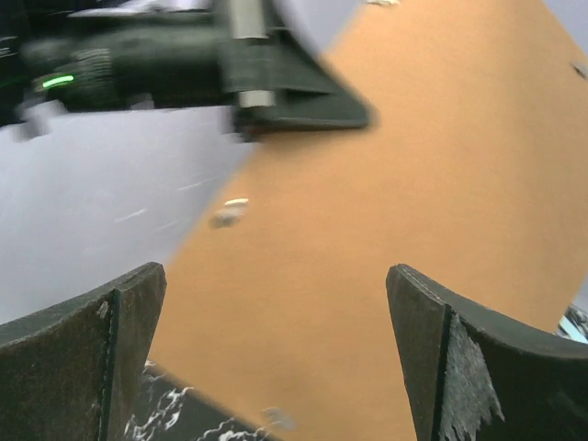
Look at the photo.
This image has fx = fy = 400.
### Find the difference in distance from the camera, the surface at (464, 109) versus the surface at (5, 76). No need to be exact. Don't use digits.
Ten centimetres

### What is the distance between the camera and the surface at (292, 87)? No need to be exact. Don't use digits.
Twenty-five centimetres

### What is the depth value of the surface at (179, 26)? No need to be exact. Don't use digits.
Twenty-three centimetres

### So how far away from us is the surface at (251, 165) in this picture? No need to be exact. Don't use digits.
Twenty-six centimetres

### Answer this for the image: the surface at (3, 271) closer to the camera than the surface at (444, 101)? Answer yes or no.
No

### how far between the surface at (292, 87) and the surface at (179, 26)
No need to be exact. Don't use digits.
Seven centimetres

